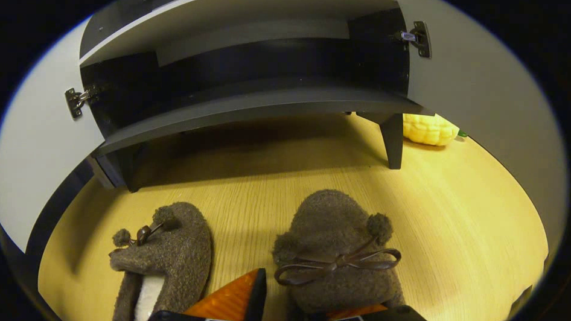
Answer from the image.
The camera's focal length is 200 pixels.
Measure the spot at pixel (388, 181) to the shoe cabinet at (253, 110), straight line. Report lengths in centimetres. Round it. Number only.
20

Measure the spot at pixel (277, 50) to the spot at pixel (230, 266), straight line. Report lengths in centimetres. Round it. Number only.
51

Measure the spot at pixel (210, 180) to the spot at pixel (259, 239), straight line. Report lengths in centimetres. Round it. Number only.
15

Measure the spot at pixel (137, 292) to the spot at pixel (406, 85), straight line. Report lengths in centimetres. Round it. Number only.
41

